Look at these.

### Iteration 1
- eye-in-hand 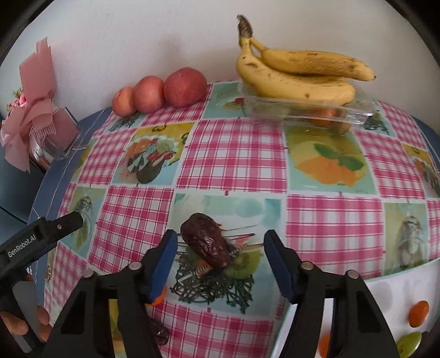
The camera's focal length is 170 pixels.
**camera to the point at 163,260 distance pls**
8.5 centimetres.

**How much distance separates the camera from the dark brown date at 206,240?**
13.5 centimetres.


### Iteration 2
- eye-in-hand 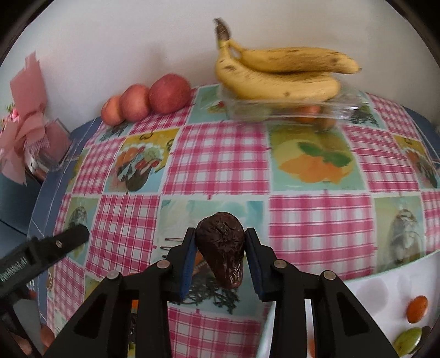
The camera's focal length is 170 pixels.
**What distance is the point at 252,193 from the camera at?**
17.0 centimetres.

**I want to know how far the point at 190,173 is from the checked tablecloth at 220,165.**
3.7 centimetres.

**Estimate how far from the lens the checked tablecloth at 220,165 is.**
19.4 centimetres.

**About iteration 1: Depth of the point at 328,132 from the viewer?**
18.8 centimetres.

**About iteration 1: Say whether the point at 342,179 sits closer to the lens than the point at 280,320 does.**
No.


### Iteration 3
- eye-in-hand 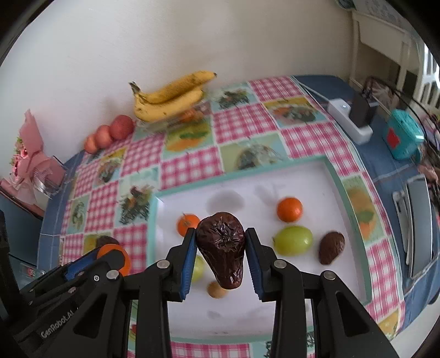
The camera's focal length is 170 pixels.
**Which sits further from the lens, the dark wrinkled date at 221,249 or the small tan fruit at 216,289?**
The small tan fruit.

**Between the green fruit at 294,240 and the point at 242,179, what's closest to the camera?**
The green fruit at 294,240.

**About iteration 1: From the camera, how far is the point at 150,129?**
26.2 centimetres.

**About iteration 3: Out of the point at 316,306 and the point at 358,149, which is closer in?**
The point at 316,306.

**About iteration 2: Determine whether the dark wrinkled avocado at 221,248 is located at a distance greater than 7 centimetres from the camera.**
Yes.

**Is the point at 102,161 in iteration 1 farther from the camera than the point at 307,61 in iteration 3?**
No.

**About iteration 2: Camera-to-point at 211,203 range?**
17.6 centimetres.

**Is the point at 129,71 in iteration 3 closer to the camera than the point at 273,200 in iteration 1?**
No.

